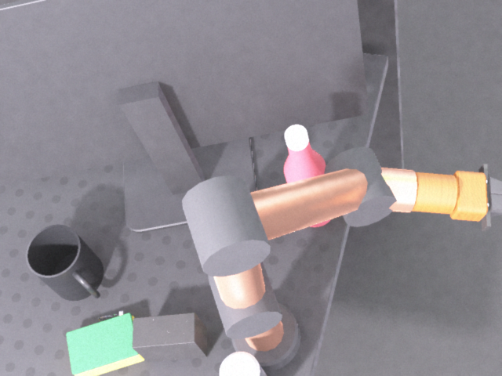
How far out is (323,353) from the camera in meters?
1.796

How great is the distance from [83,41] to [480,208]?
560 millimetres

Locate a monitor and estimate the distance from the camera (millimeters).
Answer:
(169, 88), 1126 millimeters

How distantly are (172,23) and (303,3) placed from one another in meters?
0.163

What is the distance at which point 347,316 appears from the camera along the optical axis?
182.4cm

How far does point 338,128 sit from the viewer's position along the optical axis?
1.347 m

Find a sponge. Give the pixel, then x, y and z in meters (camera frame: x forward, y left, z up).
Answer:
[103,346], at (1.208, 0.218, -0.234)

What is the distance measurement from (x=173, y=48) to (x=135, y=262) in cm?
40.0

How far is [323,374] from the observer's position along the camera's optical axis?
5.825 feet

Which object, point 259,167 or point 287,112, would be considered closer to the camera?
point 287,112

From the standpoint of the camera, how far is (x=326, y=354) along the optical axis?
5.886 feet

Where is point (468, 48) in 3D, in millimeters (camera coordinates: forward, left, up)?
(2088, -555, 355)

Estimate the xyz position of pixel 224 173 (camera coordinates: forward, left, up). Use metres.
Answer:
(1.336, 0.043, 0.024)

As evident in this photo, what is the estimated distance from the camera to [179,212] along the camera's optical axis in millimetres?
1318

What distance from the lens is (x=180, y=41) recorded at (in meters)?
1.041

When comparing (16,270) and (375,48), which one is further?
(375,48)

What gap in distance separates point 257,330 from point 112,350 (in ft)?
0.890

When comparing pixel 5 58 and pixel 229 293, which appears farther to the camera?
pixel 5 58

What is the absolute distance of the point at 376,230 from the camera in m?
1.906
